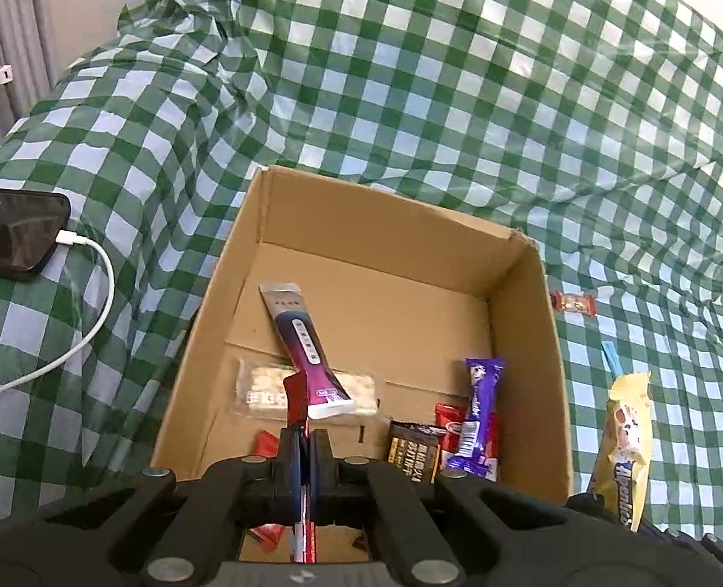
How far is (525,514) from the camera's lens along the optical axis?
0.247ft

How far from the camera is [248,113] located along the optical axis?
0.533m

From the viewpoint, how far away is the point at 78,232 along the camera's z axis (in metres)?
0.285

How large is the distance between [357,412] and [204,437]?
12.3 centimetres

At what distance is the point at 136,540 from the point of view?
0.062 m

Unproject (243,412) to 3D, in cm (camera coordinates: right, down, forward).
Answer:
(-9.2, 9.2, 33.3)

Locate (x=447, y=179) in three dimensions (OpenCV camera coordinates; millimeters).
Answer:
(114, -148, 566)

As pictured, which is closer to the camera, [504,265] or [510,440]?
[510,440]

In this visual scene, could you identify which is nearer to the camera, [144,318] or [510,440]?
[510,440]

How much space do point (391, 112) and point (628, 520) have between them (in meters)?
0.555

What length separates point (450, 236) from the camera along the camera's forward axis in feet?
1.395

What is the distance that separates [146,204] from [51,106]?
15.8 cm

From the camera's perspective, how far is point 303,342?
36.1 centimetres

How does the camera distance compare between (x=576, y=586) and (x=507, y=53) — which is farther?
(x=507, y=53)

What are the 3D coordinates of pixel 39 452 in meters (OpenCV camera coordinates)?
(-0.210, 0.102, 0.226)

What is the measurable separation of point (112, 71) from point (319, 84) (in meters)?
0.273

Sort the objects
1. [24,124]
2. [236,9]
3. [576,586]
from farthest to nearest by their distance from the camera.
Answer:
[236,9] → [24,124] → [576,586]

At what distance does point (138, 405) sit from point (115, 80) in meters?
0.332

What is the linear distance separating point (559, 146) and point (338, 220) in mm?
375

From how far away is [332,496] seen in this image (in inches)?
3.63

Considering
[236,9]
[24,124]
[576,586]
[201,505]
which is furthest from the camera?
[236,9]

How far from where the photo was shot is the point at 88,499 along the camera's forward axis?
68 millimetres

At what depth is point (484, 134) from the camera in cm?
58.9
